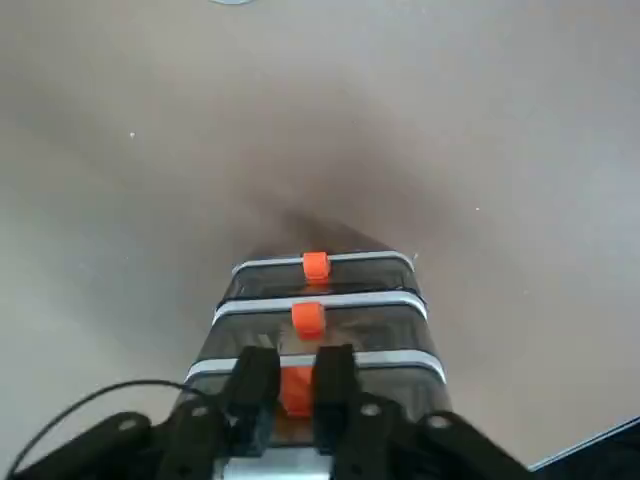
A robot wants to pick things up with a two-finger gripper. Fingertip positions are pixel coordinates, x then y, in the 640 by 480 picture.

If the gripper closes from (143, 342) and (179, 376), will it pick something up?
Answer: No

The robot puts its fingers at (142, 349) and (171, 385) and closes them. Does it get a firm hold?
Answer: No

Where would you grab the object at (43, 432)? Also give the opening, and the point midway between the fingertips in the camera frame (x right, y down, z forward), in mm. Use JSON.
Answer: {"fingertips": [[72, 389], [94, 407]], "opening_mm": 28, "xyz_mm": [-224, 145, 359]}

